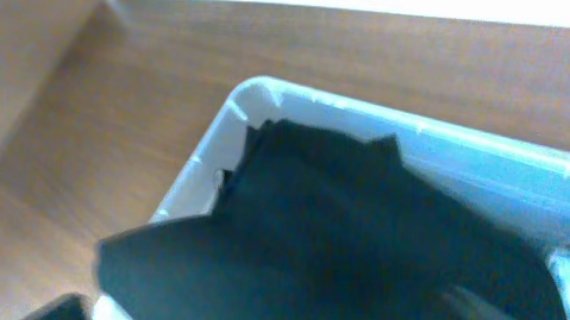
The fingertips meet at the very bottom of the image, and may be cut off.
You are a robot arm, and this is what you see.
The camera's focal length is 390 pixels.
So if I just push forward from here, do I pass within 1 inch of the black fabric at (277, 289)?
No

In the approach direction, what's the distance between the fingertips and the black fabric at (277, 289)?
Roughly 3.4 inches

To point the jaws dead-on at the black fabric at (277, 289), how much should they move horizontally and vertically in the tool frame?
Right 0.6 inches; down 2.6 inches

